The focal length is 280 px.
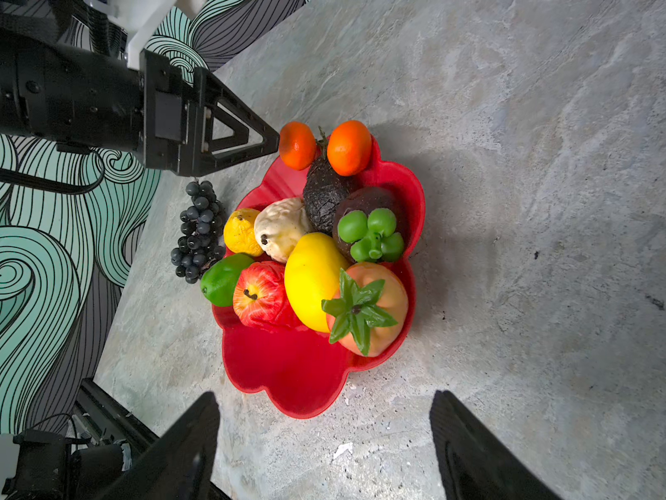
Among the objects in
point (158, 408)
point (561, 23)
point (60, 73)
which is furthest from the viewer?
point (158, 408)

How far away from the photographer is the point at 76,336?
59.6cm

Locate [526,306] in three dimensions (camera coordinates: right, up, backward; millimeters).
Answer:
(134, -37, -202)

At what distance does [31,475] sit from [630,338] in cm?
55.7

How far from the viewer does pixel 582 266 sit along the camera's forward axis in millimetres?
193

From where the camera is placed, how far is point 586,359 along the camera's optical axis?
17.9 centimetres

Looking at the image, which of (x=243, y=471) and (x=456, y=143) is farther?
(x=243, y=471)

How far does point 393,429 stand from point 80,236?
748 mm

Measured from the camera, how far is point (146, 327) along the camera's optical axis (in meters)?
0.504

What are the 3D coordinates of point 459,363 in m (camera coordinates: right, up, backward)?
(0.093, -0.078, -0.214)

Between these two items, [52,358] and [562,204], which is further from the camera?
[52,358]

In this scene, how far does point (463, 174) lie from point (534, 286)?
104 millimetres

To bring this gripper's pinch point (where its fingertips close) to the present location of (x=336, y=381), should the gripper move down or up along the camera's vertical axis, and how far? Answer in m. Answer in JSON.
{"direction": "down", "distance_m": 0.044}

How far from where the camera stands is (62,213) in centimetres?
58.5

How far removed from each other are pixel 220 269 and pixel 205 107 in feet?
0.509

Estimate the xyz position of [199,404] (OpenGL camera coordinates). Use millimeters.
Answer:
(-43, -46, -88)

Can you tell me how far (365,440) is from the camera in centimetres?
23.3

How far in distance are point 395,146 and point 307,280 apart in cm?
17.1

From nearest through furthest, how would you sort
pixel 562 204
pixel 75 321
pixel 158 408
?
pixel 562 204
pixel 158 408
pixel 75 321

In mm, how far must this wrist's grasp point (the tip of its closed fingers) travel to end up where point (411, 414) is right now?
156

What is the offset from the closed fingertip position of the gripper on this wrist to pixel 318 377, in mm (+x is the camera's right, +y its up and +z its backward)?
(-9, -52, -146)

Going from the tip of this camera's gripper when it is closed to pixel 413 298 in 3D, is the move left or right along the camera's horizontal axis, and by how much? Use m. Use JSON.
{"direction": "right", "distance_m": 0.058}

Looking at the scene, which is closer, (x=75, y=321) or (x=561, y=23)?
(x=561, y=23)

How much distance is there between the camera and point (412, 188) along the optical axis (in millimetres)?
224

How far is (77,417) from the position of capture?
0.549m

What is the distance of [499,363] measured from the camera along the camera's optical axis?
0.658 feet

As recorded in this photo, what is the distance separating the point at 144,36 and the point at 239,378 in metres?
0.271
